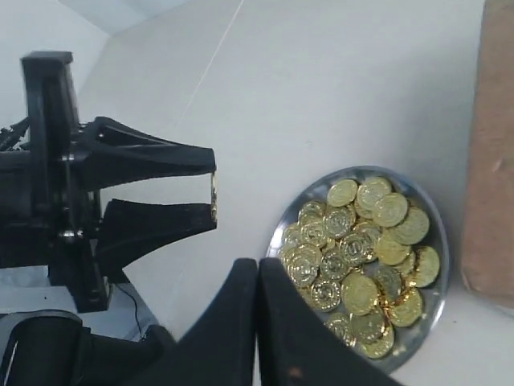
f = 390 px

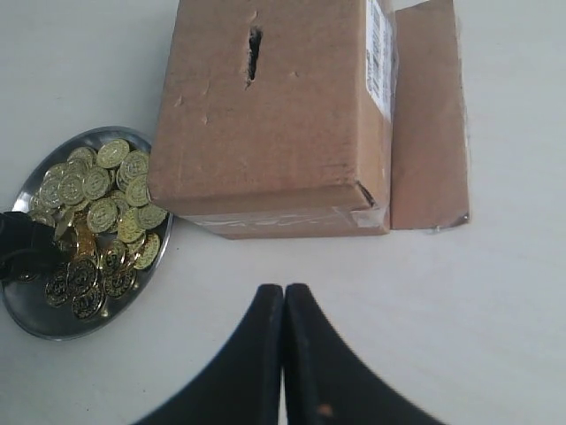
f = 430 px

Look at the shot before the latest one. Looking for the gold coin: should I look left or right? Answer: Right
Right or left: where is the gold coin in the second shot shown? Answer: Left
